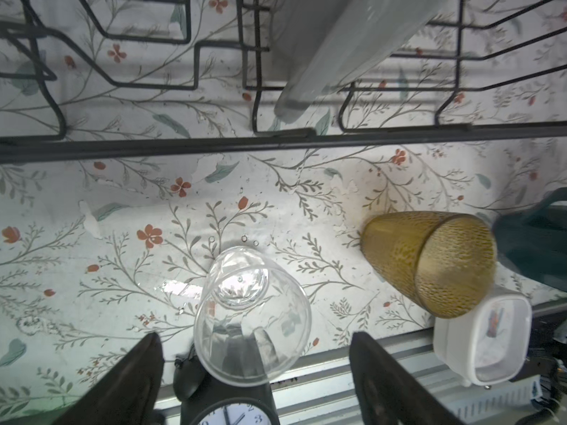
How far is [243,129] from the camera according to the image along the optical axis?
0.653 feet

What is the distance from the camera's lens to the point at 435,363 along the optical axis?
0.294 metres

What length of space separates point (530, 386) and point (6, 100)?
62.3cm

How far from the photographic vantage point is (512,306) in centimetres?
27.0

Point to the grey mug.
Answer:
(344,44)

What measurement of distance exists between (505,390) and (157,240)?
45.4cm

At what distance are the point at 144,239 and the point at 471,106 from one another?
0.336 metres

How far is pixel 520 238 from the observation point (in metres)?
0.268

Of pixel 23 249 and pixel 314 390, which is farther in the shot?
pixel 314 390

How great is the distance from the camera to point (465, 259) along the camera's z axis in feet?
0.663

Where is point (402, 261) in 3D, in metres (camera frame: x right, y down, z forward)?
(0.086, 0.034, 0.183)

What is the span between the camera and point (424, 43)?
0.235 meters

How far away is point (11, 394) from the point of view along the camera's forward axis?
172mm

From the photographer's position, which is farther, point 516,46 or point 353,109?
point 516,46

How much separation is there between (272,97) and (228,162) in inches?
2.53

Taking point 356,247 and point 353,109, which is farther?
point 356,247

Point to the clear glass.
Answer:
[252, 319]

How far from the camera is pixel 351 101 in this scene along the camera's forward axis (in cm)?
22.2

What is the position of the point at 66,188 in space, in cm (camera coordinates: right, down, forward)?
(-16.4, -1.7, 16.5)
